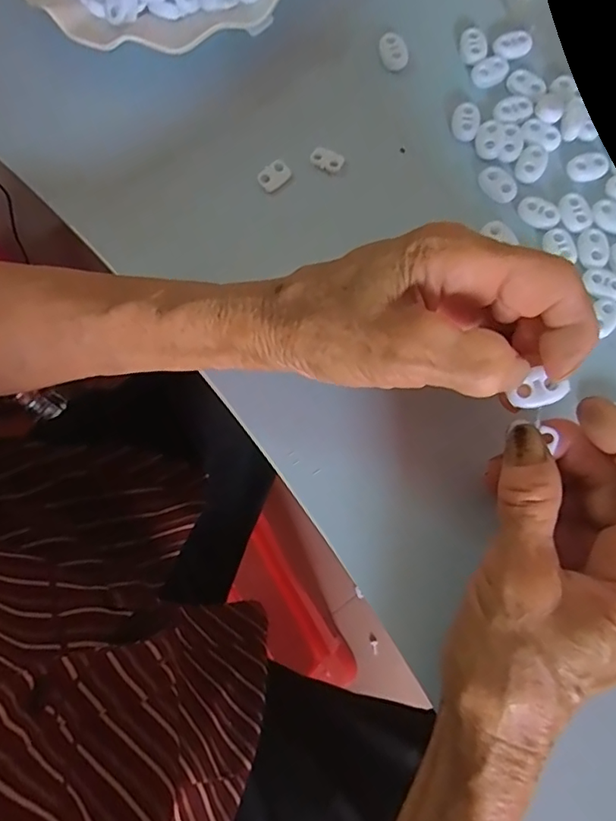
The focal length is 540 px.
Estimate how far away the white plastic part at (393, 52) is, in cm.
31.1
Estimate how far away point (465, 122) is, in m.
0.300
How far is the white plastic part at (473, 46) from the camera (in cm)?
31.0
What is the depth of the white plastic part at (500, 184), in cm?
29.4
